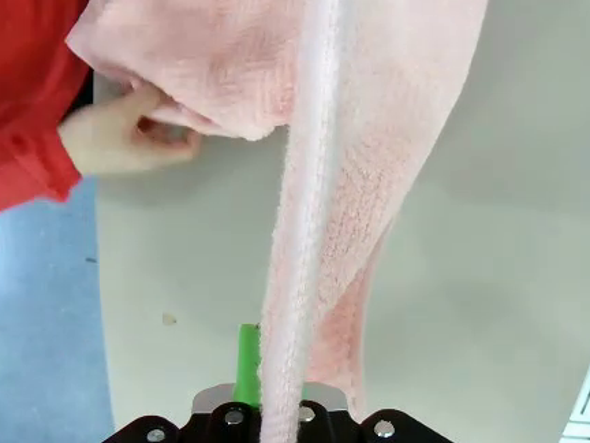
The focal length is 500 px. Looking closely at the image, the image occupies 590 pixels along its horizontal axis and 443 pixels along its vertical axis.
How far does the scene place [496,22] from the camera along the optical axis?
0.413 metres

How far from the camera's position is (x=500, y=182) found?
45.2cm

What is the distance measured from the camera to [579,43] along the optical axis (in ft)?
1.302

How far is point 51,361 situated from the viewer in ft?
6.187

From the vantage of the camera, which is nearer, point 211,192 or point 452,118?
point 452,118

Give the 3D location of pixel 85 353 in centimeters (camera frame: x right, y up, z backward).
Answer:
(-83.5, -53.0, -181.4)

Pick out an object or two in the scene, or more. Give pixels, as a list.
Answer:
- towel (316,159)

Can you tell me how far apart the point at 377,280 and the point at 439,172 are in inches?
5.06

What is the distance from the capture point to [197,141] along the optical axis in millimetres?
465

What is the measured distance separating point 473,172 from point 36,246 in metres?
1.749

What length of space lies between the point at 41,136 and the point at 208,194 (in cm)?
19.3

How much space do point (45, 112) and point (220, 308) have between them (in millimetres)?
297

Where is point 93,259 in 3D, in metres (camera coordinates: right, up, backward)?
(-0.723, -0.136, -1.679)

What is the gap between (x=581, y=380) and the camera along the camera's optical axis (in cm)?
48.0

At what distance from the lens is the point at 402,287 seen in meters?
0.503

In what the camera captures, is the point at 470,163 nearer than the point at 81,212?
Yes

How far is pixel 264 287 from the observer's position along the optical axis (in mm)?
541

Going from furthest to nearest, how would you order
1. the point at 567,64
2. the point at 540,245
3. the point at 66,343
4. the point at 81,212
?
the point at 66,343
the point at 81,212
the point at 540,245
the point at 567,64
